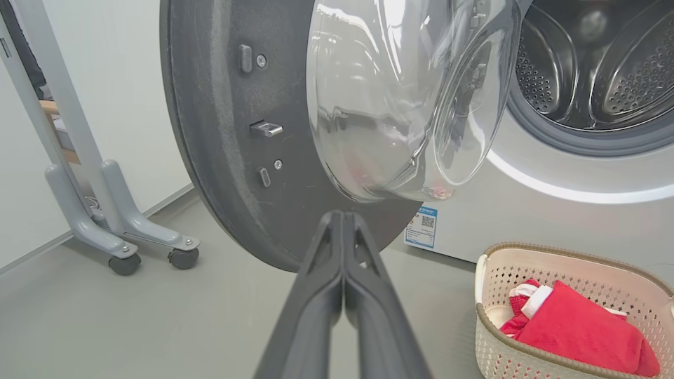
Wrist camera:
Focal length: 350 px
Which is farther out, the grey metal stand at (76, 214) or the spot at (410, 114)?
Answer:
Between the grey metal stand at (76, 214) and the spot at (410, 114), the more distant from the lens is the grey metal stand at (76, 214).
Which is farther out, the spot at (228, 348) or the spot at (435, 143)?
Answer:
Between the spot at (228, 348) and the spot at (435, 143), the more distant from the lens is the spot at (228, 348).
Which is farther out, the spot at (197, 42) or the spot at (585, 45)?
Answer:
Between the spot at (197, 42) and the spot at (585, 45), the more distant from the lens is the spot at (585, 45).
